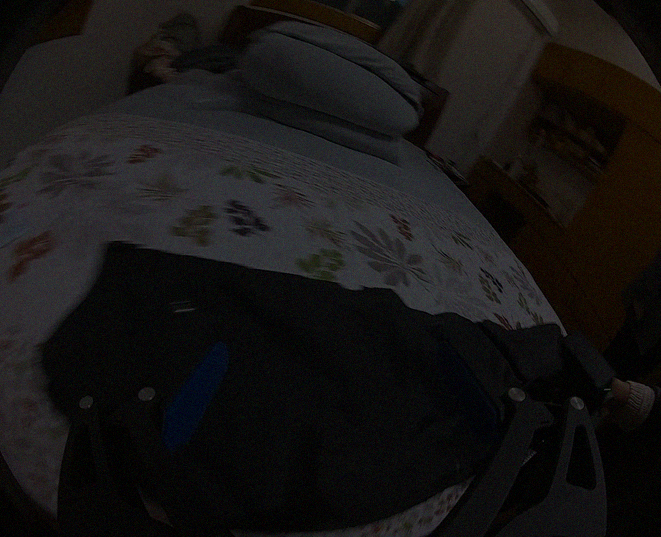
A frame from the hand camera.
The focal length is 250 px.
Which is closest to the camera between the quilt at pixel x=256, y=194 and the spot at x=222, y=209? The spot at x=222, y=209.
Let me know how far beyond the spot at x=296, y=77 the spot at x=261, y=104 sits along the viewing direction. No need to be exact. 0.12 m.
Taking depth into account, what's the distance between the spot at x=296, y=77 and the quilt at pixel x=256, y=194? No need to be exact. 0.55 m.
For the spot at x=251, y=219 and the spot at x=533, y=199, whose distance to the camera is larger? The spot at x=533, y=199.
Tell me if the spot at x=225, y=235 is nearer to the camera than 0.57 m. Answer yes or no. Yes.
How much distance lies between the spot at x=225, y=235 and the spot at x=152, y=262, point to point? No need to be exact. 0.12 m.
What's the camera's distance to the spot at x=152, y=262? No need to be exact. 0.17 m.
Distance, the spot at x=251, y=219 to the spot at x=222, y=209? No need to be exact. 0.05 m.
